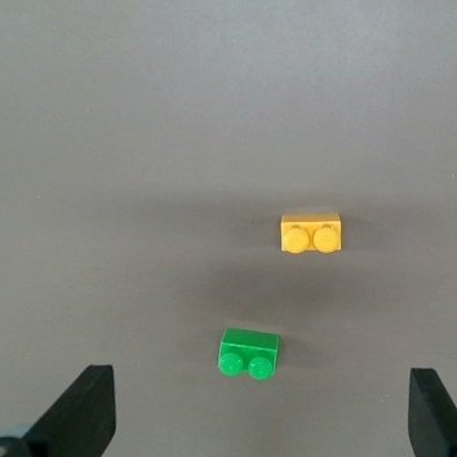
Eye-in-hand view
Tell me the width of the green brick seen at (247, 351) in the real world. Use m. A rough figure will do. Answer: 0.04 metres.
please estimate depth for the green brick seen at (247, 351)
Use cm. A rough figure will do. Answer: 53 centimetres.
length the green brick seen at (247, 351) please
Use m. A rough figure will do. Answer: 0.06 metres.
